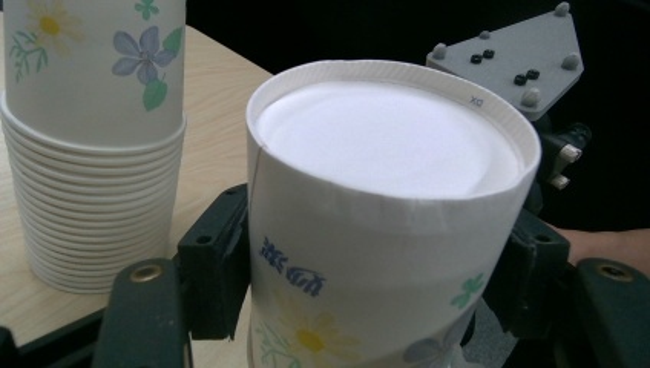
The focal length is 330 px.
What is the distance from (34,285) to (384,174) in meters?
0.214

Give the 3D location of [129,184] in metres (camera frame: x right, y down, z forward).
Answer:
(-0.091, 0.000, 0.153)

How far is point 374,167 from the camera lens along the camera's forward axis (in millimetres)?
60

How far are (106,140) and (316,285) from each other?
0.121 meters

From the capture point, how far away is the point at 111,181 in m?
0.146

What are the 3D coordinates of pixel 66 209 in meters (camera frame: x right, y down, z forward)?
(-0.117, 0.011, 0.149)

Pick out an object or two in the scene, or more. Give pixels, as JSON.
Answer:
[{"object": "cup", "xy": [384, 190]}]

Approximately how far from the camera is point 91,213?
153 mm

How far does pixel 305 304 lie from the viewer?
63 millimetres

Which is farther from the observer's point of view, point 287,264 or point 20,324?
point 20,324

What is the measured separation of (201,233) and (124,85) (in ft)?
0.293

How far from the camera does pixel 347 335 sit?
0.064 meters

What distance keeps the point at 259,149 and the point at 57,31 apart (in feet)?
0.348

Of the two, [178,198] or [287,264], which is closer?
[287,264]

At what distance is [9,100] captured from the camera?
5.05 inches

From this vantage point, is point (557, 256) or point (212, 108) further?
point (212, 108)

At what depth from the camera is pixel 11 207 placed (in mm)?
207

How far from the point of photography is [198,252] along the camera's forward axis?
0.067 m
